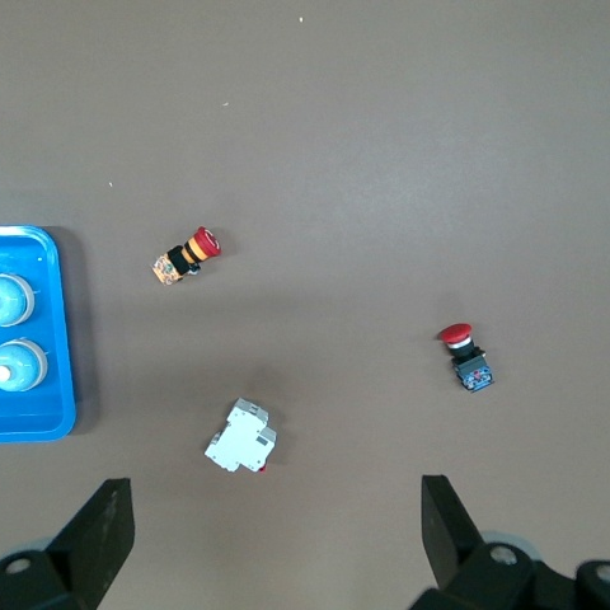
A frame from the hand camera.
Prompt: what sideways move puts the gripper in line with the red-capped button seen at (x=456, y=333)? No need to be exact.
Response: Right by 7 in.

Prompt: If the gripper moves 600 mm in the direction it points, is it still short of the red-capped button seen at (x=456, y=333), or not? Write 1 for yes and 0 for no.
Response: 0

